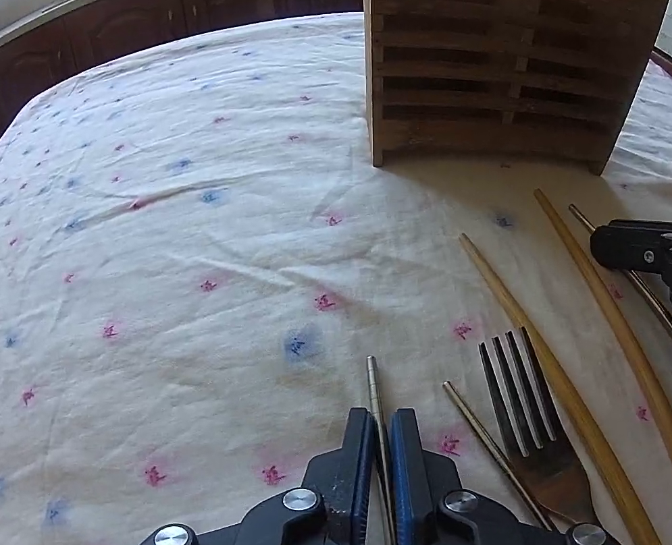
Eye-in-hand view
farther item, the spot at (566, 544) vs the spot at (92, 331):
the spot at (92, 331)
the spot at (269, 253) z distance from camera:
17.1 centimeters
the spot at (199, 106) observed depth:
27.0 centimeters
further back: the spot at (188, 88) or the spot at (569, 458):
the spot at (188, 88)
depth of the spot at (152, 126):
25.9 centimeters
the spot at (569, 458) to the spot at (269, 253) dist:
13.6 centimeters
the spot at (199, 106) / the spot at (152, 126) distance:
3.6 centimeters
